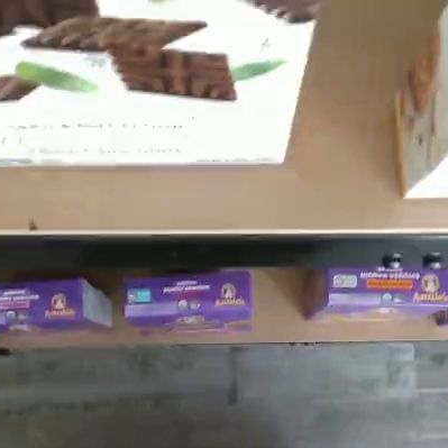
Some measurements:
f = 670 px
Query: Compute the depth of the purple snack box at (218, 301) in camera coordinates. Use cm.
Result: 73.8 centimeters.
